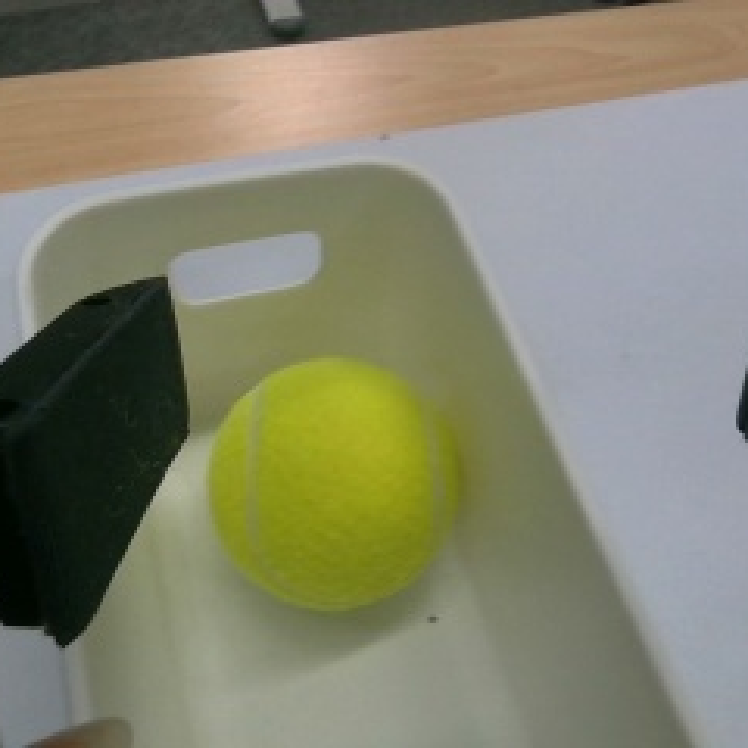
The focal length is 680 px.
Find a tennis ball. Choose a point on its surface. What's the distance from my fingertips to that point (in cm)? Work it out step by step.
Where the fingertips would meet: pixel (450, 344), depth ≈ 10.8 cm
Tennis ball: pixel (331, 459), depth ≈ 17.7 cm
Ahead = object depth - fingertip depth = 17.7 - 10.8 = 6.9 cm
Right of the fingertips ≈ -2.8 cm
Down from the fingertips ≈ 2.7 cm
Total distance = √(ahead² + right² + down²) = √(6.9² + (-2.8)² + 2.7²) = 7.9 cm
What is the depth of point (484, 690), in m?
0.194
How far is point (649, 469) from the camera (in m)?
0.238
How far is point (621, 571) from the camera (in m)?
0.122
